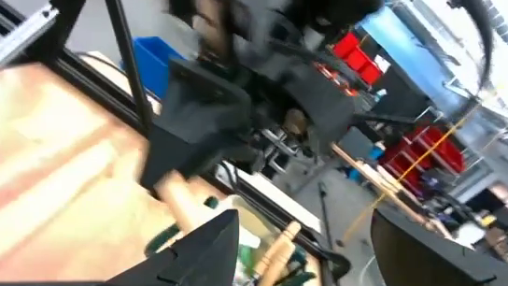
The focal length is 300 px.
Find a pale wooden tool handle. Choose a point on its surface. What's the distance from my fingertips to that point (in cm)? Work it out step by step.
Where the fingertips would meet: at (303, 220), depth ≈ 10.9 cm
Pale wooden tool handle: at (286, 237), depth ≈ 42.0 cm
Forward = object depth - fingertip depth = 42.0 - 10.9 = 31.1 cm
Right of the fingertips ≈ 0.7 cm
Down from the fingertips ≈ 7.7 cm
Distance = √(forward² + right² + down²) = √(31.1² + 0.7² + 7.7²) = 32.0 cm
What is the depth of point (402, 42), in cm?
472.8
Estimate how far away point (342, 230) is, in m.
3.31
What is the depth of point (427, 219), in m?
2.68
